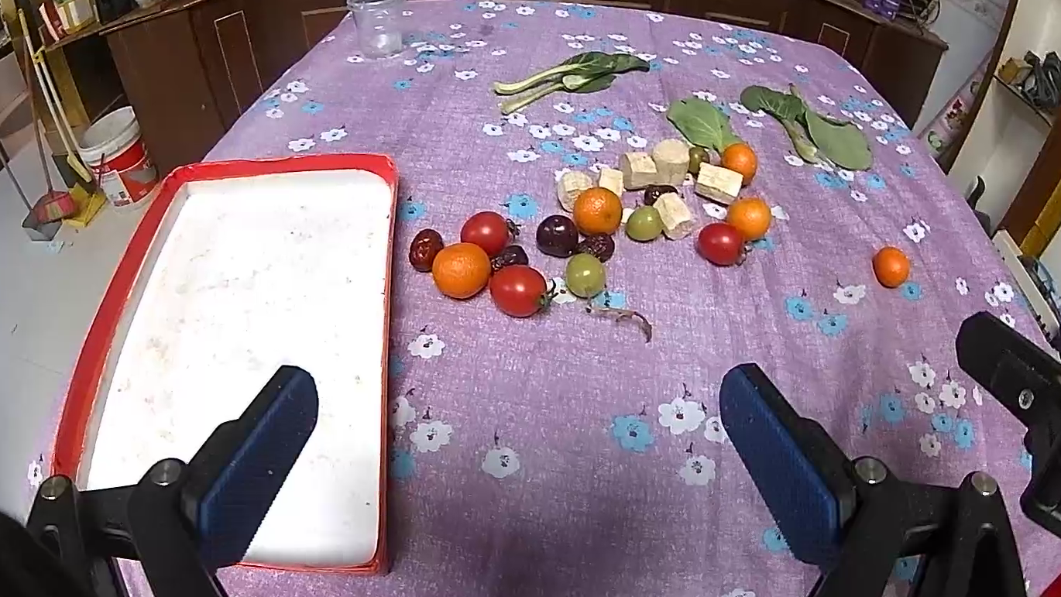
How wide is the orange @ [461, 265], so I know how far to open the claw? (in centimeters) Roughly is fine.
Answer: 4
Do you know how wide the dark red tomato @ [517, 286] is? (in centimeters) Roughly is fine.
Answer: 3
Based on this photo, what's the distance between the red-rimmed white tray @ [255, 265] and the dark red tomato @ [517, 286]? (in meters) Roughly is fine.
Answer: 0.19
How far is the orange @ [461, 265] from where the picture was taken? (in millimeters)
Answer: 286
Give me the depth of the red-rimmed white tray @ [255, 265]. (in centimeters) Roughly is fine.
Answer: 30
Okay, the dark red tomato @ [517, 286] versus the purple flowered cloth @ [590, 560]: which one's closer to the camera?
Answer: purple flowered cloth
